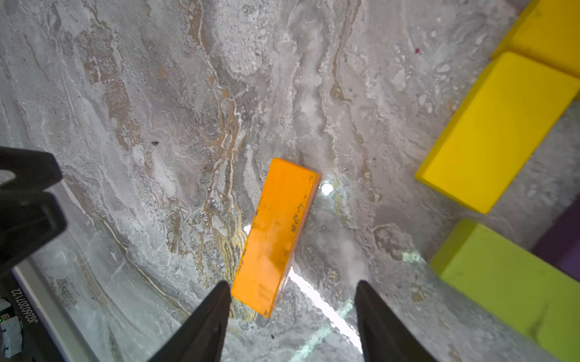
- the long orange block at (x=275, y=234) forward offset from fingertips along the gripper's pointing direction: 30 mm.
- the long orange block at (x=275, y=234) left-right offset relative to the gripper: Left 9 mm.
- the long orange block at (x=275, y=234) vertical displacement from fingertip boresight, wrist camera: Up 6 mm.
